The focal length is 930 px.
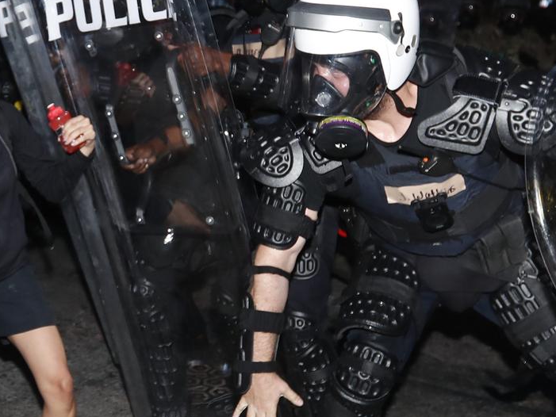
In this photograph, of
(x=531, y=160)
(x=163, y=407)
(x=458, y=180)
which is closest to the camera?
(x=531, y=160)

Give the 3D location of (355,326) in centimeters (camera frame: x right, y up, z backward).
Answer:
(25, -38, -303)

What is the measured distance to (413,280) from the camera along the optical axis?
3162 mm

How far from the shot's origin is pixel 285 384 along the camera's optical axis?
2.94 metres

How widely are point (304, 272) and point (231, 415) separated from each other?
635mm

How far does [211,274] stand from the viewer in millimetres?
3545

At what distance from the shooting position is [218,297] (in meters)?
3.55

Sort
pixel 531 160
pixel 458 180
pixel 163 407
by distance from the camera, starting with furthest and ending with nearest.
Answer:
pixel 163 407 → pixel 458 180 → pixel 531 160

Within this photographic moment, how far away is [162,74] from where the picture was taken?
11.2 ft

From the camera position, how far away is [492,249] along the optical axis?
309cm

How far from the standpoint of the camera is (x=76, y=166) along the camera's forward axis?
10.4 feet

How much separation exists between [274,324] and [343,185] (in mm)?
506

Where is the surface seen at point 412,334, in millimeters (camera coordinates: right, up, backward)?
(451, -425, -3167)

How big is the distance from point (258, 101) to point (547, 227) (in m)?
1.67

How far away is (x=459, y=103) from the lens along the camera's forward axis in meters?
2.90

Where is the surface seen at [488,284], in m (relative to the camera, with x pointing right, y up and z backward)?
(0.70, -0.25, -3.15)

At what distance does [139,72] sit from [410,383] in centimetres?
208

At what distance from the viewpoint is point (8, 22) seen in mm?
3331

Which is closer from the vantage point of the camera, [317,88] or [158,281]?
[317,88]

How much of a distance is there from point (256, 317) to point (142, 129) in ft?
3.00

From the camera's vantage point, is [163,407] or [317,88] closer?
[317,88]

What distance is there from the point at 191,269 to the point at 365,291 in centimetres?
75

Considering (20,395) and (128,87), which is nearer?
(128,87)
